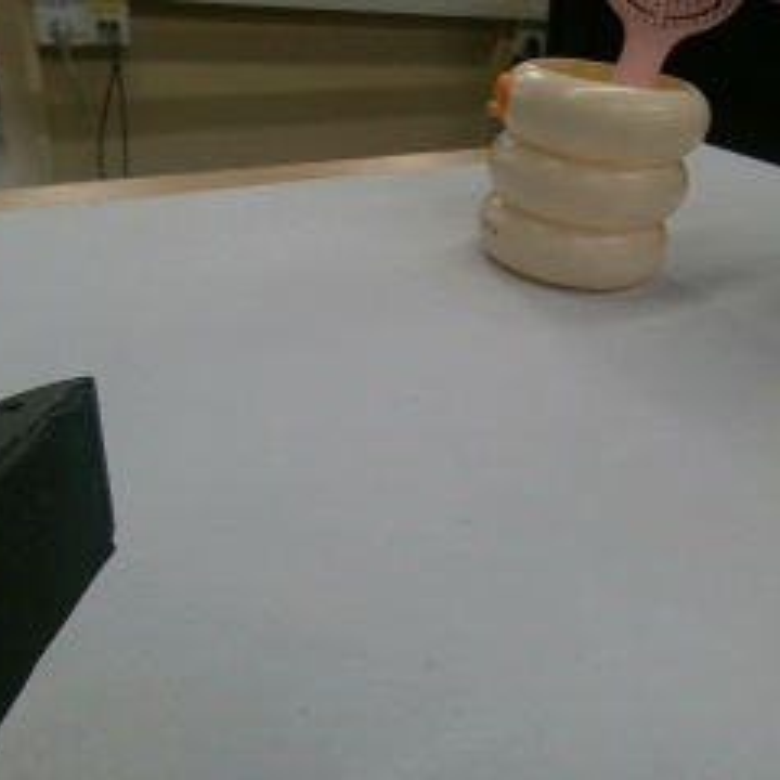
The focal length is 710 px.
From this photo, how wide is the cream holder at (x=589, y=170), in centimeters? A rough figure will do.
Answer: 10 centimeters
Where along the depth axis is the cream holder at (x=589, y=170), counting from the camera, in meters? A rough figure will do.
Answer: 0.33 meters
